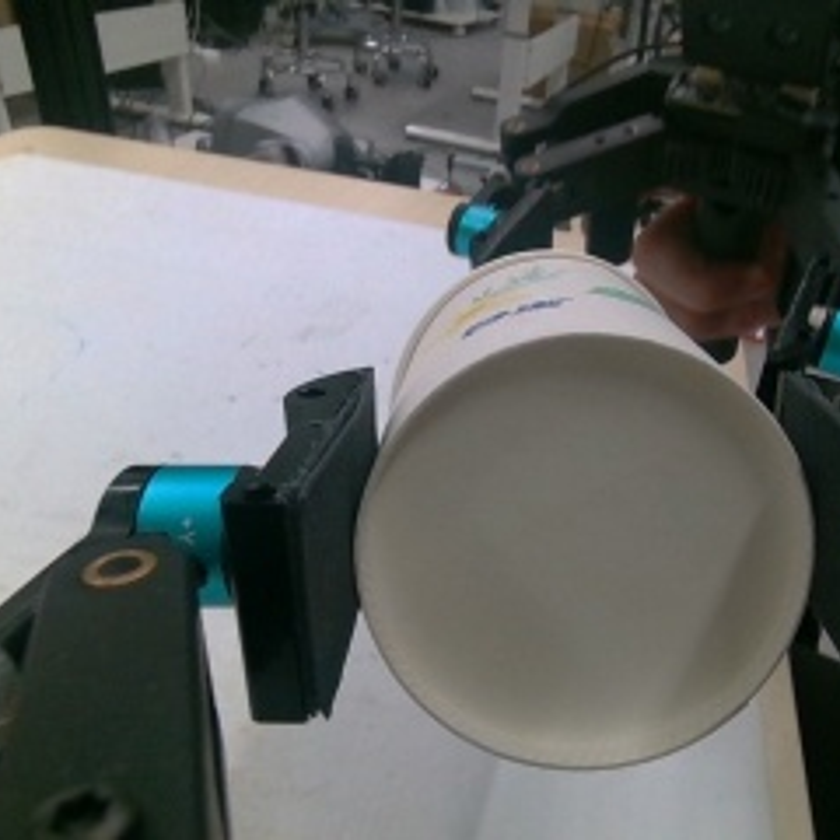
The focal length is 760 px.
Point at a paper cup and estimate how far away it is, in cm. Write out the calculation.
Pixel: (586, 516)
Endpoints: (407, 687), (722, 373)
Size in pixels = √((722 - 407)² + (687 - 373)²) = 445 px
Physical size ≈ 5.1 cm
Depth = focal length × physical size / size in pixels = 760 × 5.1 / 445 = 8.7 cm
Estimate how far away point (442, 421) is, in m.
0.08
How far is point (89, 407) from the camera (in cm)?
31.6
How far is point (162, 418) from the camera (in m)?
0.32
